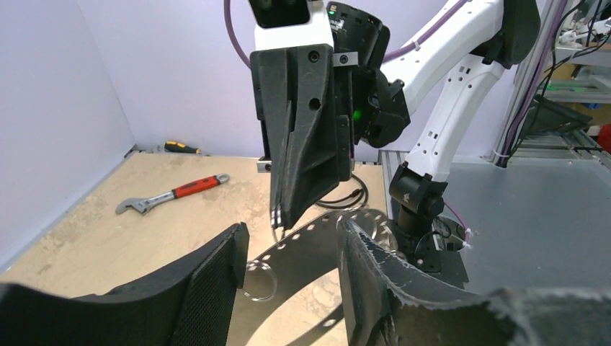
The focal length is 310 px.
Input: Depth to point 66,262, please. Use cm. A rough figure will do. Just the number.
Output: 58
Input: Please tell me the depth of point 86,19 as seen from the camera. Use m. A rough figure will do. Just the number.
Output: 0.75
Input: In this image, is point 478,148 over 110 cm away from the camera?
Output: no
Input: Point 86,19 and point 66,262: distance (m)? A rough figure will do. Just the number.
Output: 0.58
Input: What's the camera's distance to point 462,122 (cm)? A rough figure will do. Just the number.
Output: 47
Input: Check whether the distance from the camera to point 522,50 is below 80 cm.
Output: yes
